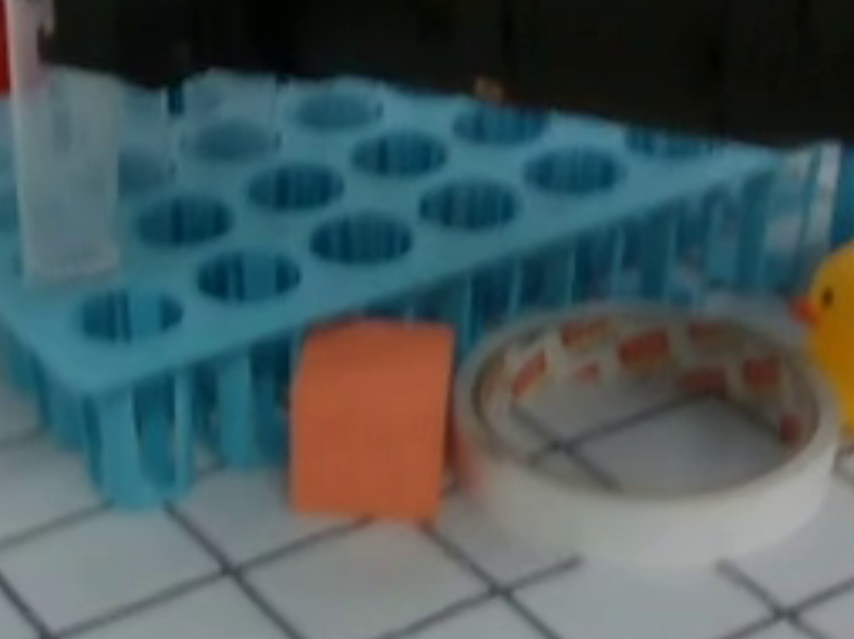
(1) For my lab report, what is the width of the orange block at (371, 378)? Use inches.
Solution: 1.5 in
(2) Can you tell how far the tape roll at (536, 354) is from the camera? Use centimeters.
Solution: 53.5 cm
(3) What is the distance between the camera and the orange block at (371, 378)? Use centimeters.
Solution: 48.2 cm
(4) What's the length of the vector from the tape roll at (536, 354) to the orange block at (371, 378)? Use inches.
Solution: 2.8 in
